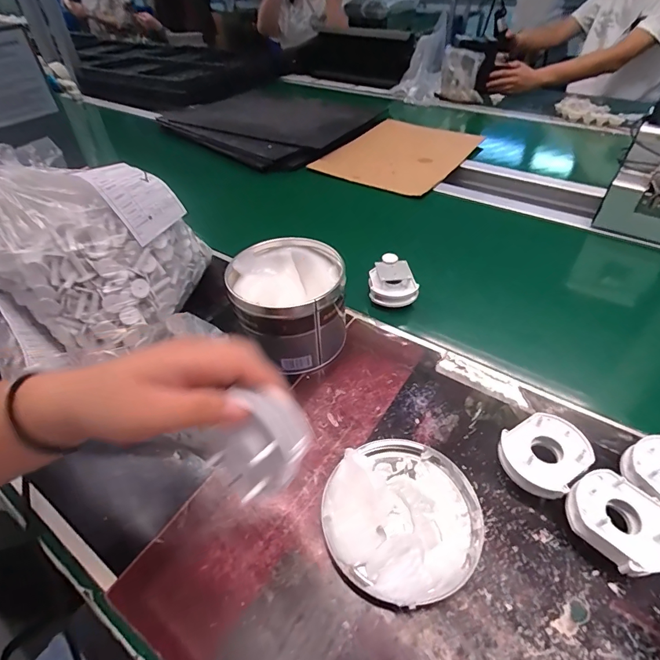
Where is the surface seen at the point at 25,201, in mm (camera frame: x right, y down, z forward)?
(-306, -129, 396)

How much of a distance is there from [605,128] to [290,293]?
1.095 m

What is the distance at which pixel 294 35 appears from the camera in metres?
1.945

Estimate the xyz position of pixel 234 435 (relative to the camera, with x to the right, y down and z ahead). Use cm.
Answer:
(-5.7, 6.4, 23.7)

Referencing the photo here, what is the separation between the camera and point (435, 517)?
13.10 inches

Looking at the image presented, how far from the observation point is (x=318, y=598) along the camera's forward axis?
29.4cm

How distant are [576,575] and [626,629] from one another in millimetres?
38

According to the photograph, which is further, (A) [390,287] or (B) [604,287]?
(B) [604,287]

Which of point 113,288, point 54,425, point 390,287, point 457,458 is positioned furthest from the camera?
point 390,287

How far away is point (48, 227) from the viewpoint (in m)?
0.391

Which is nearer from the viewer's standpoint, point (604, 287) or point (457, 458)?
point (457, 458)

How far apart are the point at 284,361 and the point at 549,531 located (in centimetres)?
28.6

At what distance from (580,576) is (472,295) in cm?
73.5

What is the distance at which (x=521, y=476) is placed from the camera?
0.333 metres

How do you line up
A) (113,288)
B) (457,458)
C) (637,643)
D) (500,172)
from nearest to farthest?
(637,643) → (457,458) → (113,288) → (500,172)

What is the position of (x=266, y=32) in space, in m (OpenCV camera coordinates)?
(-0.300, -1.414, 1.874)

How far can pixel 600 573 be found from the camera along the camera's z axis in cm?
29.9

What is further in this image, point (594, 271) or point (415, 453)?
point (594, 271)

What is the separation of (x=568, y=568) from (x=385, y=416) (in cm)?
18.9

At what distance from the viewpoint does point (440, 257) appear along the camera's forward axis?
918 millimetres

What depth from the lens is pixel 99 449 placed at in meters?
0.379

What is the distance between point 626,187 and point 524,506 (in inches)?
21.67

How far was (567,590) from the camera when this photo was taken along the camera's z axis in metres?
0.292
